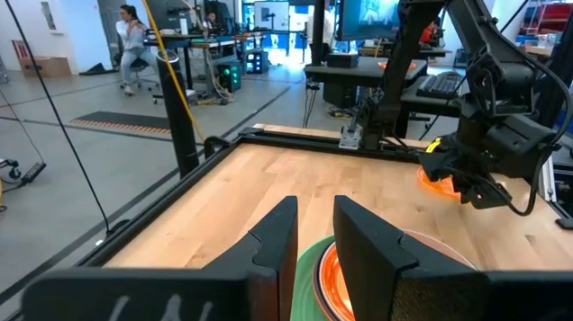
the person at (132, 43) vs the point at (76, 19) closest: the person at (132, 43)
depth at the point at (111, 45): 20.3 feet
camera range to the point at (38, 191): 7.4 feet
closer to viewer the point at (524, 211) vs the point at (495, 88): the point at (495, 88)
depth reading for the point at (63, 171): 8.4 feet
